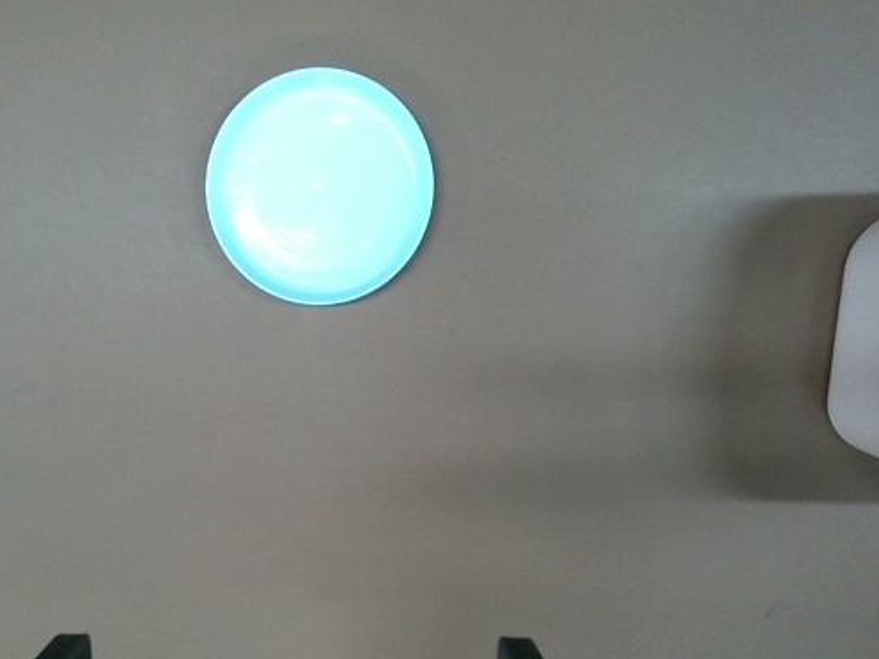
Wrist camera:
Q: Give your best guess for how wide the light blue plate is.
A: 18.5cm
Q: The light blue plate is how far from the camera?
A: 56.3cm
